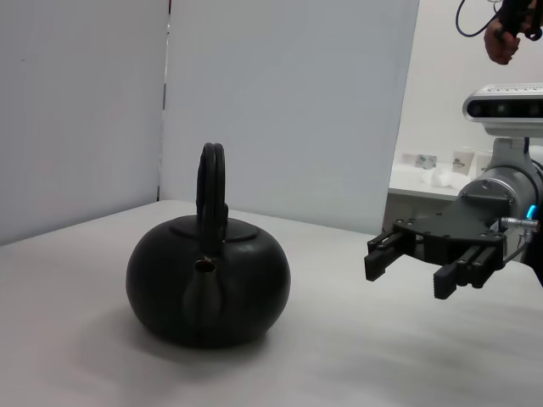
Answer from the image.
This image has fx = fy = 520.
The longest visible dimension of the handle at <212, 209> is 0.085 m.
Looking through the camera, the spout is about 0.359 m away.
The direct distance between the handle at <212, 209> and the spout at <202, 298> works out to 0.064 m.
